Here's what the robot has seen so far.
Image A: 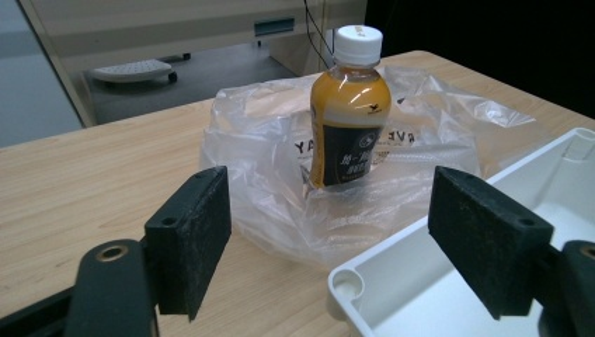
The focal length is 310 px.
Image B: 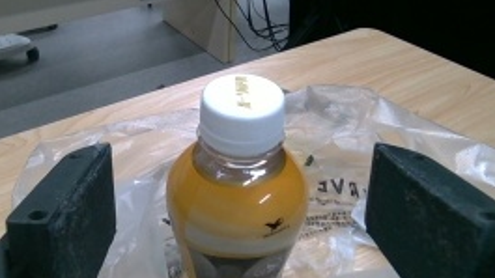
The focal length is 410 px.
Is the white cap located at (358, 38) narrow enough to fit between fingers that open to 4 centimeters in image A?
Yes
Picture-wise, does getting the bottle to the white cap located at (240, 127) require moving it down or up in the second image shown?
Up
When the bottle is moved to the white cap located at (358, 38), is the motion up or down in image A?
Up
